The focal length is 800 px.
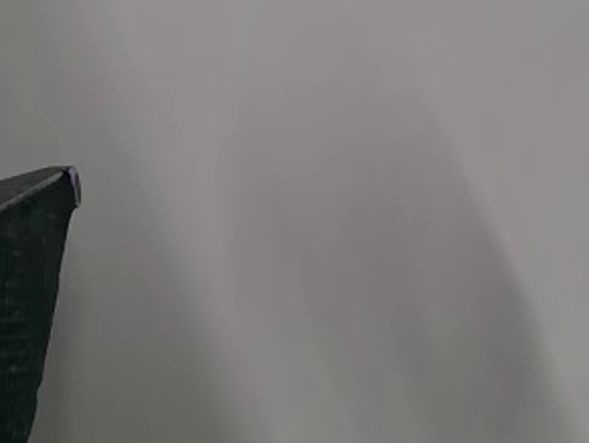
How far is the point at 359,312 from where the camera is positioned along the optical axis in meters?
0.126

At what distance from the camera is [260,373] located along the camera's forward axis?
122 mm

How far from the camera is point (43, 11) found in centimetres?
13.1

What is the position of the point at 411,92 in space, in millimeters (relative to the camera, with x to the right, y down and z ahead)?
(20, -22, 134)

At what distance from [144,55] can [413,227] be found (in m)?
0.052

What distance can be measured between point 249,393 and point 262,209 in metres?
0.028

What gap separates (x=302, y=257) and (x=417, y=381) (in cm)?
2.6

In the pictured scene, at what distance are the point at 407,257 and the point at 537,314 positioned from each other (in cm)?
2.2

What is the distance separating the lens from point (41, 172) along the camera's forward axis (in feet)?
0.332

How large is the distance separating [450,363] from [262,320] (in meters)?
0.029

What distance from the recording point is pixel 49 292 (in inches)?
3.79

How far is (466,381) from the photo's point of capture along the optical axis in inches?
4.87

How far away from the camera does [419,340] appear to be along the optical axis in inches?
4.92

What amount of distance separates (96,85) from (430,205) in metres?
0.057

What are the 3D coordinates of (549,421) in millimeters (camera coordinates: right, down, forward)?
(38, 30, 122)

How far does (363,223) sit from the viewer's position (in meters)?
0.128

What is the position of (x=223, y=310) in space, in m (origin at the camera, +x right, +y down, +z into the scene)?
(-0.011, 0.013, 0.124)

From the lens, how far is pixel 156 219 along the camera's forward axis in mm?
126
